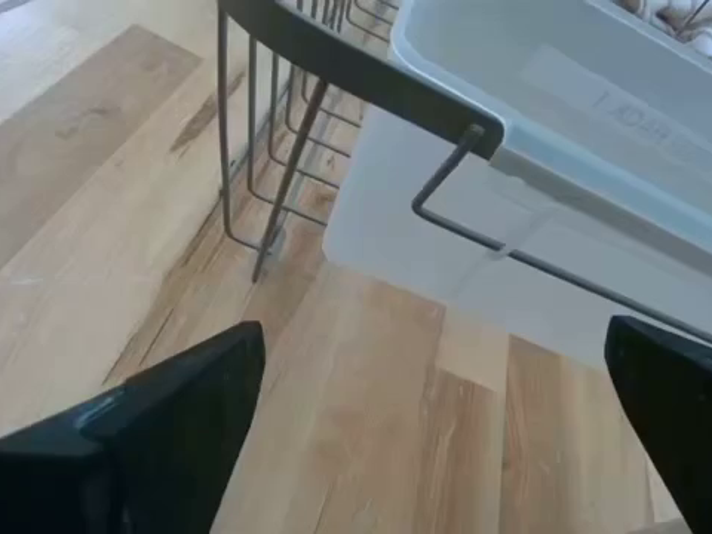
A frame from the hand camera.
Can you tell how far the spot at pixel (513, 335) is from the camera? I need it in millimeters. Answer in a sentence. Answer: Looking through the camera, the spot at pixel (513, 335) is about 263 mm away.
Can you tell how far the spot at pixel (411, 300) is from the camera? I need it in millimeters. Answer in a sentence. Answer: Looking through the camera, the spot at pixel (411, 300) is about 251 mm away.
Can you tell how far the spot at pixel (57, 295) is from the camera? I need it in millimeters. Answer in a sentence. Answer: Looking through the camera, the spot at pixel (57, 295) is about 192 mm away.
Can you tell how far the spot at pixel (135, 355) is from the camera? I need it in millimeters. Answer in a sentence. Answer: Looking through the camera, the spot at pixel (135, 355) is about 190 mm away.
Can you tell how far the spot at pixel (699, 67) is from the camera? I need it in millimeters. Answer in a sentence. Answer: Looking through the camera, the spot at pixel (699, 67) is about 217 mm away.
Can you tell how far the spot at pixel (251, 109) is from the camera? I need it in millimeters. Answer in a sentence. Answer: Looking through the camera, the spot at pixel (251, 109) is about 278 mm away.
